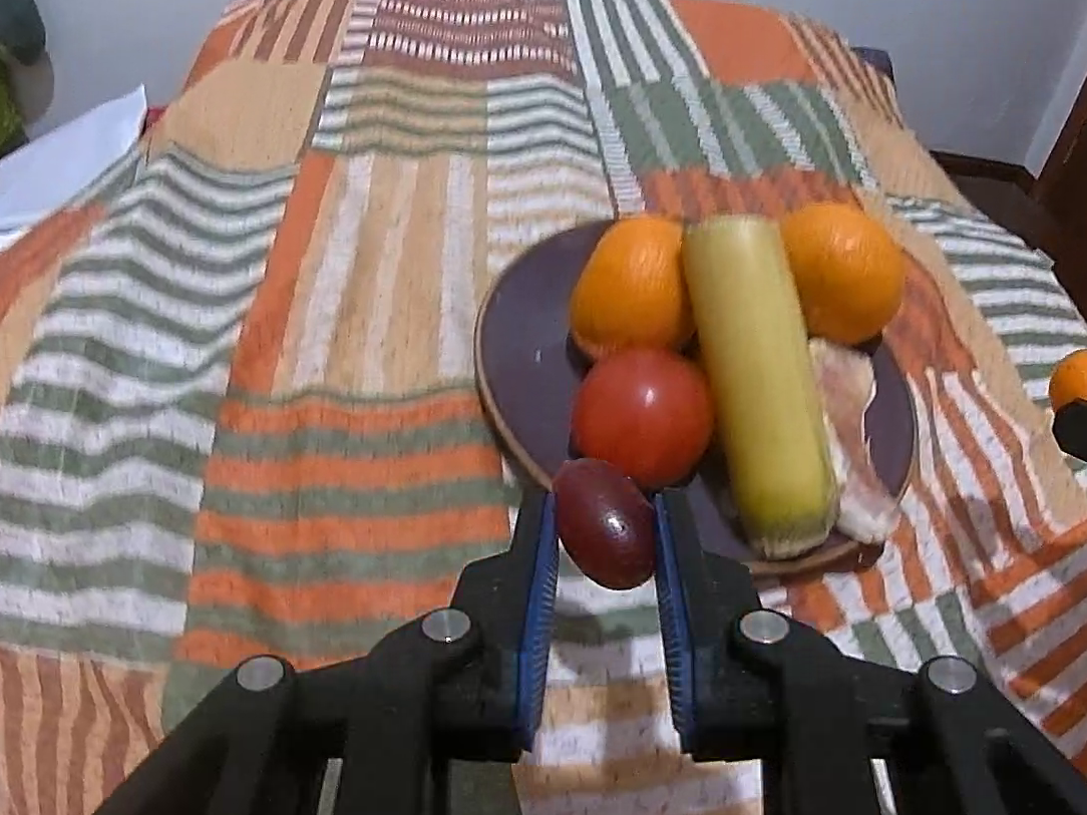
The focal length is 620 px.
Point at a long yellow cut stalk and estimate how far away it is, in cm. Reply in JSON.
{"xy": [738, 279], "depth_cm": 19.4}
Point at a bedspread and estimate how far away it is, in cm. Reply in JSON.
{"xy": [193, 432], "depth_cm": 19.2}
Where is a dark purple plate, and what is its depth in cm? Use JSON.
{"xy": [526, 364], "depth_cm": 24.3}
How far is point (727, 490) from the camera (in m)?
0.22
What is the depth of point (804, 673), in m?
0.06
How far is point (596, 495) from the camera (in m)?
0.12
